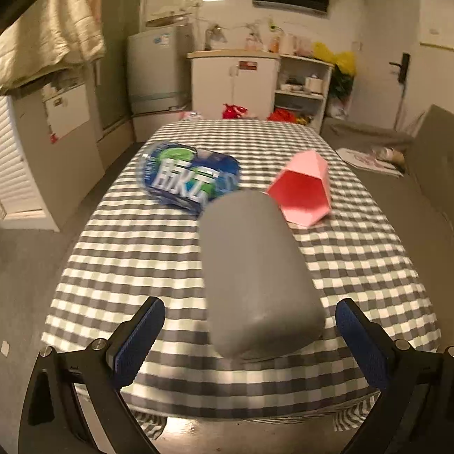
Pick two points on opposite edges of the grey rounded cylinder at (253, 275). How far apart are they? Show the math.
True size ~ 6.2 cm
Edge pixels: (204, 291), (304, 259)
Apparent size = sqrt((304 - 204)**2 + (291 - 259)**2) = 105 px
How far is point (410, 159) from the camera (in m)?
0.863
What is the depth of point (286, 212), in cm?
24.1
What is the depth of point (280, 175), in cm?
20.7
